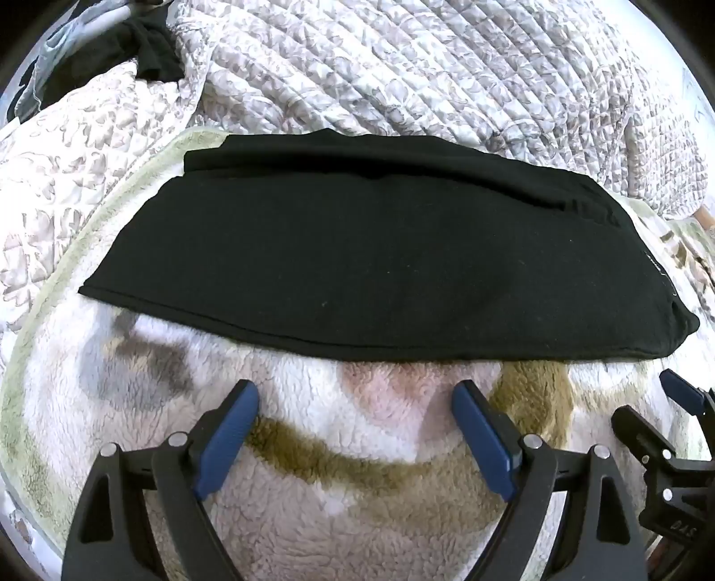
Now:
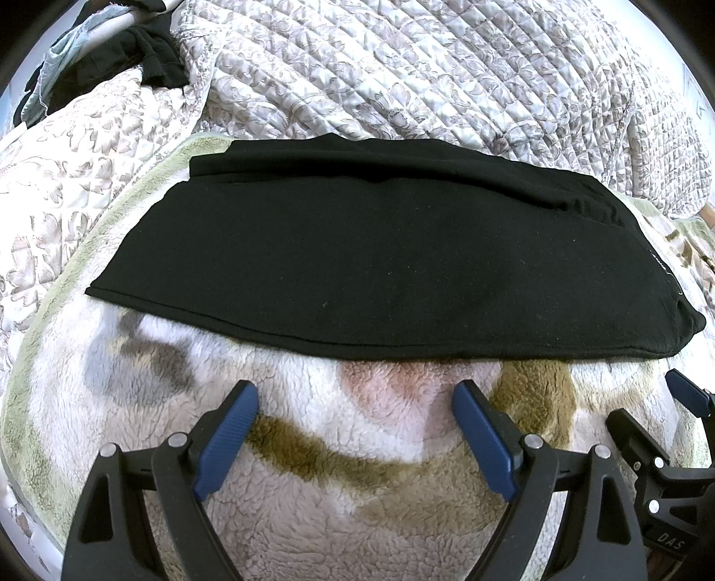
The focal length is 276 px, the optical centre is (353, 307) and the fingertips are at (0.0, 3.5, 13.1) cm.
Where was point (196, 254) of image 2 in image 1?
[188, 250]
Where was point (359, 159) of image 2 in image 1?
[357, 154]
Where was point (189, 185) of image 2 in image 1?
[183, 180]
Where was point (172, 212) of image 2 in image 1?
[166, 209]
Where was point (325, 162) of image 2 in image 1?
[321, 157]
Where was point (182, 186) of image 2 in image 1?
[176, 181]
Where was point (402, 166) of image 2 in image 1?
[401, 163]
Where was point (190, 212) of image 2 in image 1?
[185, 208]
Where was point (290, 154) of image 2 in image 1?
[286, 149]
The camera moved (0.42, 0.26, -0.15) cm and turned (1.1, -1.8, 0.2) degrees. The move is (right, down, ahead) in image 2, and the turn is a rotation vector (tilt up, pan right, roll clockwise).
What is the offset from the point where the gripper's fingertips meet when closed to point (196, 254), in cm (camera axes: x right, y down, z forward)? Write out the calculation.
In image 1: (188, 250)
Lens distortion: too large to triangulate
Estimated depth ≈ 15.1 cm
Right of the camera ≈ -9.9 cm
Down from the camera ≈ -3.3 cm
Offset = (right, down, depth) - fingertips = (-9.9, -3.3, 15.1) - (0.0, 3.5, 13.1) = (-9.9, -6.8, 2.0) cm
Between the fingers? no
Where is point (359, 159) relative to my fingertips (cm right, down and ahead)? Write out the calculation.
In image 1: (357, 154)
Lens distortion: too large to triangulate
Estimated depth ≈ 22.5 cm
Right of the camera ≈ 0.6 cm
Down from the camera ≈ -13.5 cm
Offset = (right, down, depth) - fingertips = (0.6, -13.5, 22.5) - (0.0, 3.5, 13.1) = (0.6, -17.0, 9.4) cm
Between the fingers? no
